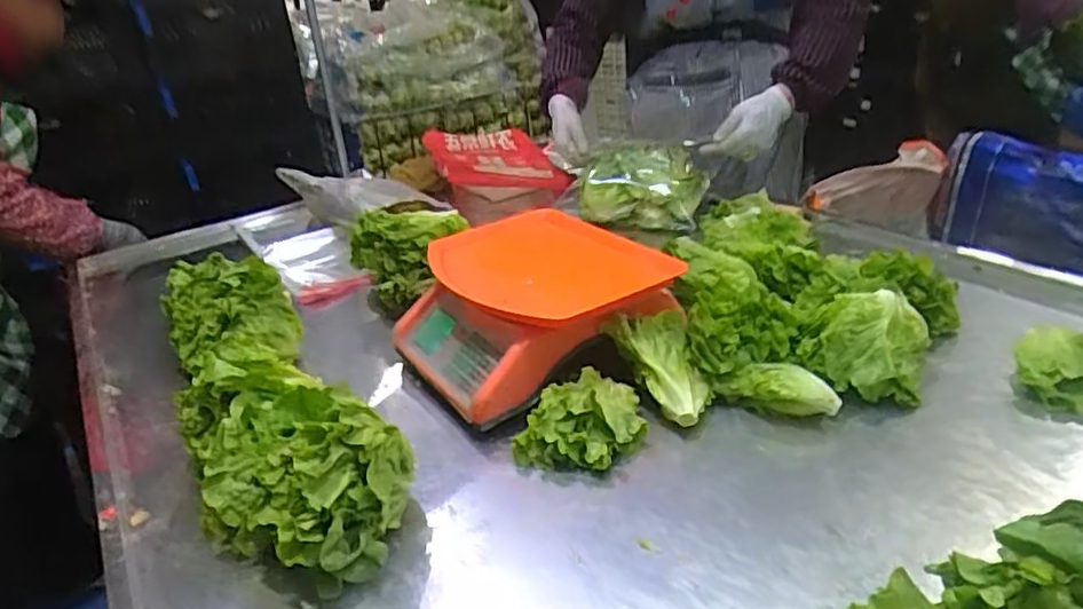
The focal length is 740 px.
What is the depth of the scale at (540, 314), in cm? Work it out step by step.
Edges: (450, 406), (675, 256)
Physical size: about 33.0 cm
Apparent size = sqrt((675 - 450)^2 + (406 - 256)^2) = 270 px
Depth = focal length * physical size / apparent size = 740 * 33.0 / 270 = 90.4 cm
